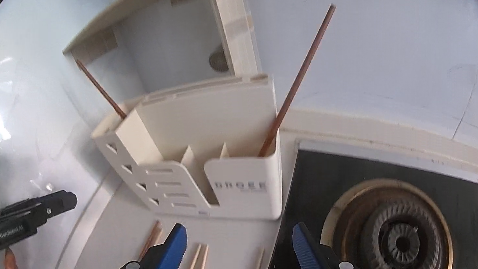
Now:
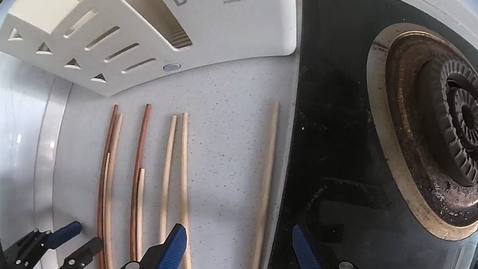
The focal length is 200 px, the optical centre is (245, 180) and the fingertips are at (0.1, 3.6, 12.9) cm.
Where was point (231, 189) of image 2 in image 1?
out of view
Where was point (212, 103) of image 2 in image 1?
[224, 243]
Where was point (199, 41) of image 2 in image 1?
[223, 205]
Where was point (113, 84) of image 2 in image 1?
[162, 208]
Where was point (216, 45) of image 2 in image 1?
[232, 209]
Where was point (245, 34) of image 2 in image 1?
[249, 207]
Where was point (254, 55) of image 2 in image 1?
[254, 217]
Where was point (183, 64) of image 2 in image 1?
[211, 213]
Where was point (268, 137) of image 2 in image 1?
out of view
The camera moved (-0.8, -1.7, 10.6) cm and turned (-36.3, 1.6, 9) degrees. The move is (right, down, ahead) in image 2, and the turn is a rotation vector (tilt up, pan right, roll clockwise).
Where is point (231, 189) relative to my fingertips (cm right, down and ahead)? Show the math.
In image 1: out of view, so can't triangulate
Estimated depth ≈ 15.1 cm
Right of the camera = (x - centre x) × depth / focal length = (231 - 245) × 15.1 / 200 = -1.1 cm
Down from the camera = (y - centre y) × depth / focal length = (189 - 180) × 15.1 / 200 = 0.7 cm
From the fingertips = (right, down, depth) - fingertips = (-1.1, 0.7, 15.1) - (0.1, 3.6, 12.9) = (-1.2, -2.9, 2.2) cm
If I closed now, would that point be between the fingertips? no
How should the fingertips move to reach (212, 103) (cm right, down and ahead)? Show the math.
In image 1: (224, 243)
Lens distortion: too large to triangulate
Estimated depth ≈ 15.4 cm
Right of the camera ≈ -2.7 cm
Down from the camera ≈ -6.3 cm
From the fingertips = (right, down, depth) - fingertips = (-2.7, -6.3, 15.4) - (0.1, 3.6, 12.9) = (-2.8, -9.9, 2.5) cm
If I closed now, would that point be between the fingertips? no
